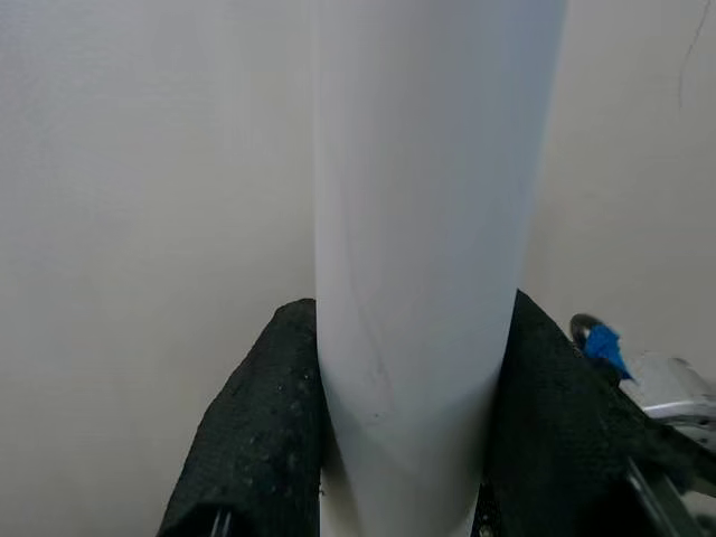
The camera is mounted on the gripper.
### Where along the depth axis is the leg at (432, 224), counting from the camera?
It's about 57 millimetres away.

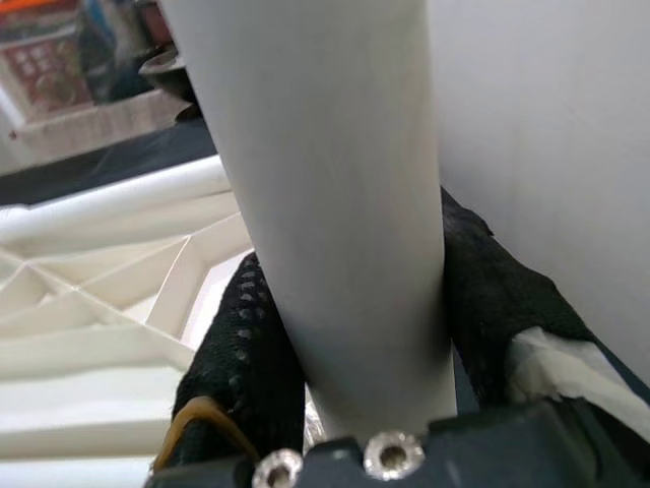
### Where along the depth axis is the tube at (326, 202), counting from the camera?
It's about 56 millimetres away.

